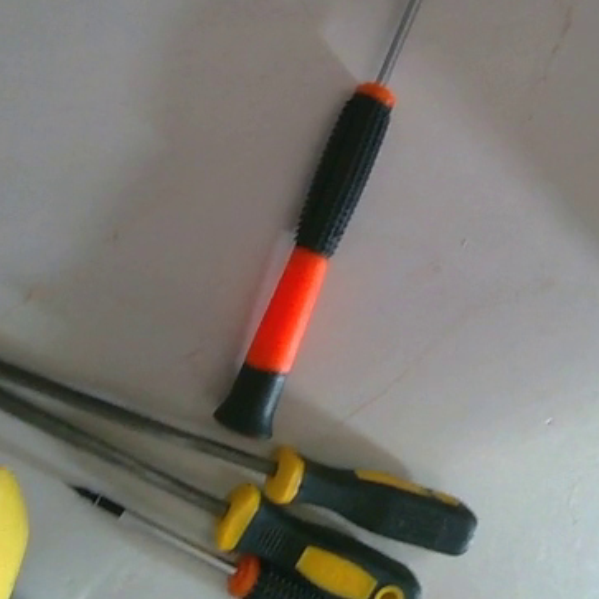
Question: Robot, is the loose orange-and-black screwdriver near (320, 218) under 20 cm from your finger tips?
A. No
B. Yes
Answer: B

